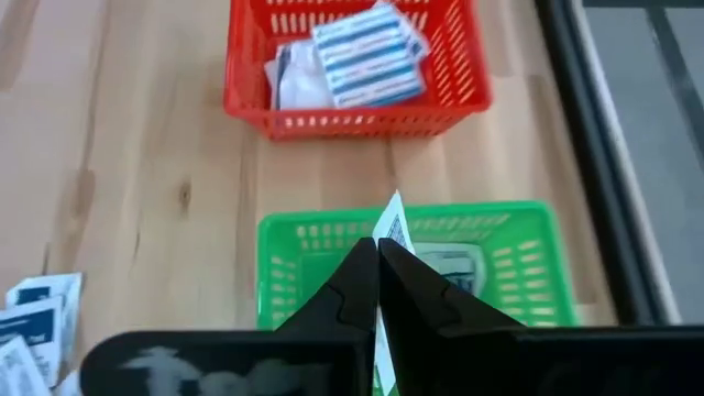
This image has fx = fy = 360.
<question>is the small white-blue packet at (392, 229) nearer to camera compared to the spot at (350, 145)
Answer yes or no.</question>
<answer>Yes</answer>
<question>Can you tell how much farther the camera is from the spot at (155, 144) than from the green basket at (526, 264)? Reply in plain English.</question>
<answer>Roughly 0.051 metres farther from the camera.</answer>
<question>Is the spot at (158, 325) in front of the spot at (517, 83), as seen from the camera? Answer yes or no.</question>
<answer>Yes</answer>
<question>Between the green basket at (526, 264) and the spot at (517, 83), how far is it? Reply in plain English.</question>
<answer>About 0.151 metres.</answer>
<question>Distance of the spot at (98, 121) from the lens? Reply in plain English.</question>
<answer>Somewhere near 0.255 metres.</answer>
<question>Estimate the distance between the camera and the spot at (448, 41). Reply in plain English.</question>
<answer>Roughly 0.249 metres from the viewpoint.</answer>
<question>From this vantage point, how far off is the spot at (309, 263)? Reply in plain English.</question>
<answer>About 0.228 metres.</answer>
